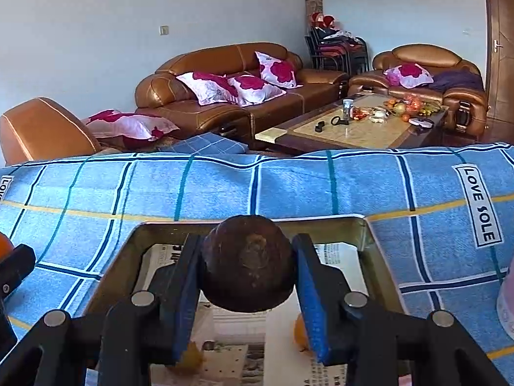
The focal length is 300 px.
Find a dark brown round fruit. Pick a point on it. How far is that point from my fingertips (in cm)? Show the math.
Where the fingertips would meet: at (248, 246), depth ≈ 12.9 cm
Dark brown round fruit: at (246, 267), depth ≈ 9.7 cm
Ahead = object depth − fingertip depth = 9.7 − 12.9 = -3.2 cm
Right of the fingertips ≈ -0.1 cm
Down from the fingertips ≈ -0.2 cm
Distance = √(ahead² + right² + down²) = √((-3.2)² + (-0.1)² + (-0.2)²) = 3.2 cm
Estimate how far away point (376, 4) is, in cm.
334.4
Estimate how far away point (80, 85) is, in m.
2.071
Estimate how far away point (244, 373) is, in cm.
15.8
